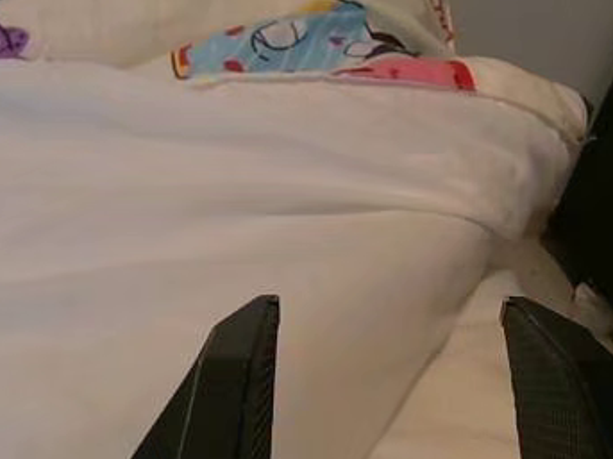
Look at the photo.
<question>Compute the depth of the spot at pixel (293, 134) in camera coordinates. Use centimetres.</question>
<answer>about 37.2 cm</answer>
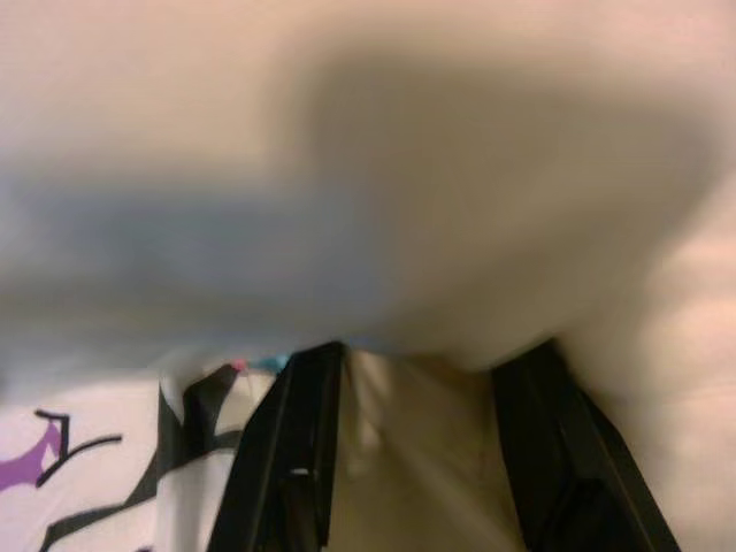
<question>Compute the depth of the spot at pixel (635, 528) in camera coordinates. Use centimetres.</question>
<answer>about 6.1 cm</answer>
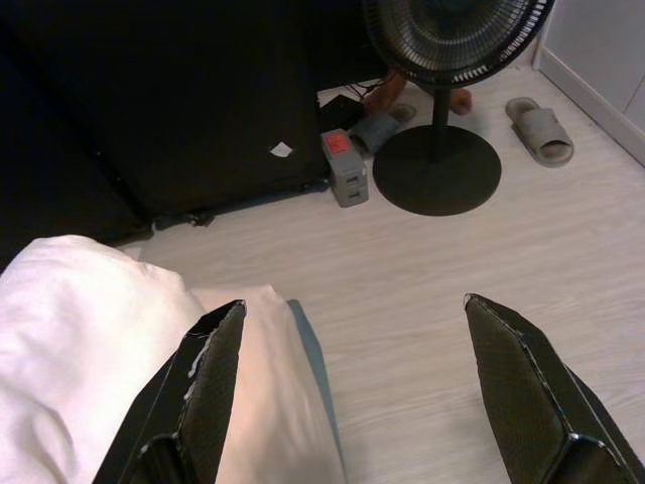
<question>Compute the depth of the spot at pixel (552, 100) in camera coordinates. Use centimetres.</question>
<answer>about 118.8 cm</answer>
